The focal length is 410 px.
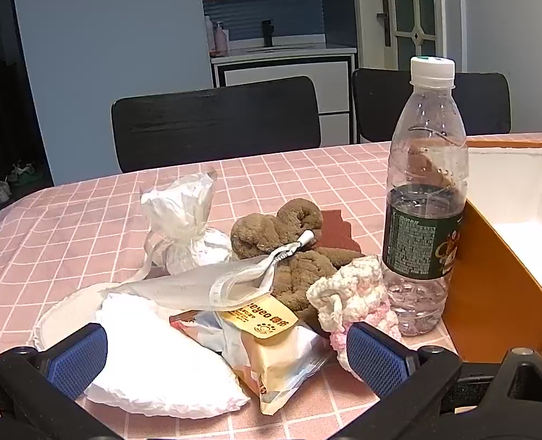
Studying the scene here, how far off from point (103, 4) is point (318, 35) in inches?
55.19

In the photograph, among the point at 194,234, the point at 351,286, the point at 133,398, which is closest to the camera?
the point at 133,398

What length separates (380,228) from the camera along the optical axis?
511 millimetres

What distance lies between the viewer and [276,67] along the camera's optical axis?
6.785ft

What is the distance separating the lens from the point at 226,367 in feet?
0.98

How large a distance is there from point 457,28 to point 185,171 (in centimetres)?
111.8

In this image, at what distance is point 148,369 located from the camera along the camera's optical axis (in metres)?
0.26

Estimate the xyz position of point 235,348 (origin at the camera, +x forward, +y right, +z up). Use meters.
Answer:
(0.294, -0.025, -0.094)

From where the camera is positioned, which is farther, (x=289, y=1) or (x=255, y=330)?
(x=289, y=1)

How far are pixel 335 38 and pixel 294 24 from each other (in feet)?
0.95

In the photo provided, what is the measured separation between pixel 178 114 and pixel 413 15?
1.42 metres

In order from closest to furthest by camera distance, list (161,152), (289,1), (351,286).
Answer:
(351,286) → (161,152) → (289,1)

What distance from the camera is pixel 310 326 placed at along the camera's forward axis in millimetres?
321

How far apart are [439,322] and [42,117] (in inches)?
82.01

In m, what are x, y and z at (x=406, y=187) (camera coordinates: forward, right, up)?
(0.289, 0.099, 0.024)

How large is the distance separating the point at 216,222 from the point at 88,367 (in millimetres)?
444

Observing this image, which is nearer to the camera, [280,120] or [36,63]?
[280,120]

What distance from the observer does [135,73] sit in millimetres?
1849

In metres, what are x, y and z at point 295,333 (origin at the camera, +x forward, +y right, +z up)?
(0.292, 0.018, -0.082)

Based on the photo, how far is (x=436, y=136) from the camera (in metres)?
0.27

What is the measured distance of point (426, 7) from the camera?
1533mm

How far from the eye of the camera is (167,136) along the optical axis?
78.5 centimetres

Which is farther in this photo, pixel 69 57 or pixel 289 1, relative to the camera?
pixel 289 1
